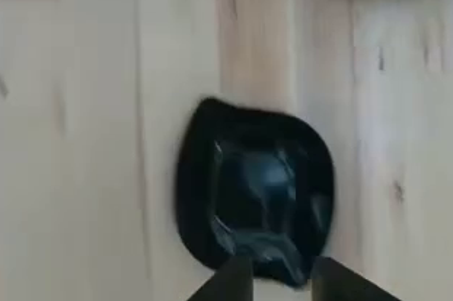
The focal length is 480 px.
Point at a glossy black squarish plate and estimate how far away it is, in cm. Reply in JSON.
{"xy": [255, 170], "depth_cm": 25.6}
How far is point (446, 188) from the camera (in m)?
0.28
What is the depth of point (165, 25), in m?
0.26
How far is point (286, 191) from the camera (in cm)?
25.9
